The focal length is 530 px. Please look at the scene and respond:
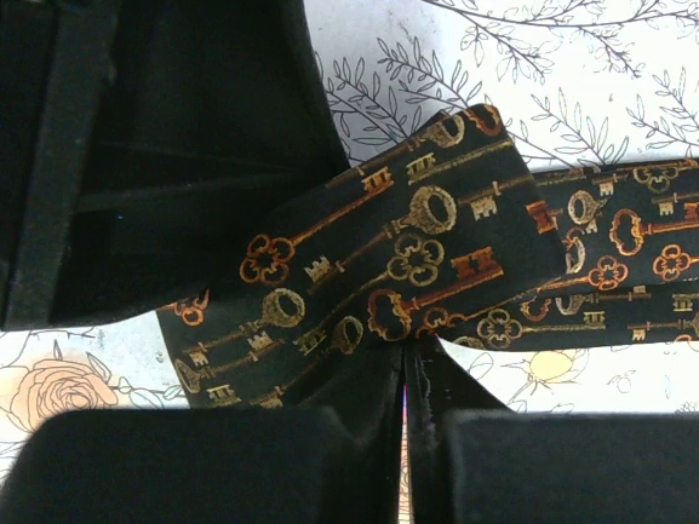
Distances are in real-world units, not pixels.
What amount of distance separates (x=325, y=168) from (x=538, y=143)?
2.59 inches

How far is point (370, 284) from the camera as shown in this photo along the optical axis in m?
0.11

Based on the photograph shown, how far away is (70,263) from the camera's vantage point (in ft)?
0.30

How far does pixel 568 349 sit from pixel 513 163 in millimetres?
69

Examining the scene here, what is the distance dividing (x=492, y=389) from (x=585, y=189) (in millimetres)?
66

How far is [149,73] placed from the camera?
0.08 m

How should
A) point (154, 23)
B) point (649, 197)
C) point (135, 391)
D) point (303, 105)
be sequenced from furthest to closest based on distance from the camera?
point (135, 391), point (649, 197), point (303, 105), point (154, 23)

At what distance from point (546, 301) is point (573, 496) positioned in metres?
0.12

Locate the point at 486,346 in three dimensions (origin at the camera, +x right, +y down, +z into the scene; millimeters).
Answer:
(40, 24, 148)

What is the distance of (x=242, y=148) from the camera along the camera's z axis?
0.10 m

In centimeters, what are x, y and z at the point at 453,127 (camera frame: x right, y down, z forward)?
(2.1, -2.7, 10.5)

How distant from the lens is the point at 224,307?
0.399 ft

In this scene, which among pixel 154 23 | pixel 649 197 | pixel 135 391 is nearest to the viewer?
pixel 154 23

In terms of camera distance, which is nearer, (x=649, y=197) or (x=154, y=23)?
(x=154, y=23)

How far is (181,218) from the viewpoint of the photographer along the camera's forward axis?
0.335ft

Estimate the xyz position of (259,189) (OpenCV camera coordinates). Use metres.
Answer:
(-0.018, -0.015, 0.108)

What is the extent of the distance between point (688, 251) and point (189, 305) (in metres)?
0.13

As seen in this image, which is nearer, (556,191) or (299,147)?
(299,147)

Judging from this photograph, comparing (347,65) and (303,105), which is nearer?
(303,105)

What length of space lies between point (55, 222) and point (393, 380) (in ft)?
0.19

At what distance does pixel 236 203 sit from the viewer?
0.354 ft

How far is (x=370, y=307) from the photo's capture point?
0.368 feet

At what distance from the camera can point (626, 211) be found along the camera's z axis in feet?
0.44
